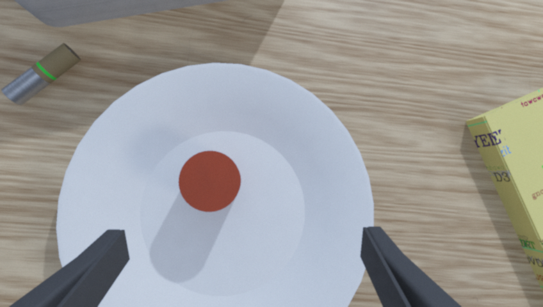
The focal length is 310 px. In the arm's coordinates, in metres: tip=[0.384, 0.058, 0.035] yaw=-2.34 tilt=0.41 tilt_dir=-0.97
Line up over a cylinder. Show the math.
Cylinder: pixel (209, 181)
Where the gripper would land: (244, 214)
Gap right in the image ≈ -0.020 m
Gap up in the image ≈ 0.024 m
Image right, in the arm's axes = (cos(yaw), sin(yaw)) = (cos(-2.34), sin(-2.34)) = (-0.696, -0.718)
Image up, in the arm's axes = (-sin(yaw), cos(yaw)) = (0.718, -0.696)
Move = gap right · image right + gap up · image up = -0.020 · (-0.696, -0.718) + 0.024 · (0.718, -0.696) = (0.031, -0.002) m
Goal = tip + move = (0.384, 0.058) + (0.031, -0.002) = (0.415, 0.056) m
Length of the move = √(0.031² + (-0.002)²) = 0.031 m
Lined up to begin with (within 0.02 m)? 0.031 ≥ 0.02, so no
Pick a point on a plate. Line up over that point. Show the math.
Plate: pixel (244, 242)
Where the gripper would land: (244, 214)
Gap right in the image ≈ 0.001 m
Gap up in the image ≈ -0.020 m
Image right, in the arm's axes = (cos(yaw), sin(yaw)) = (cos(-2.34), sin(-2.34)) = (-0.696, -0.718)
Image up, in the arm's axes = (-sin(yaw), cos(yaw)) = (0.718, -0.696)
Move = gap right · image right + gap up · image up = 0.001 · (-0.696, -0.718) + (-0.020) · (0.718, -0.696) = (-0.015, 0.013) m
Goal = tip + move = (0.384, 0.058) + (-0.015, 0.013) = (0.369, 0.071) m
Length of the move = √((-0.015)² + 0.013²) = 0.01985 m
Lined up to begin with (within 0.02 m)? 0.01985 < 0.02, so yes
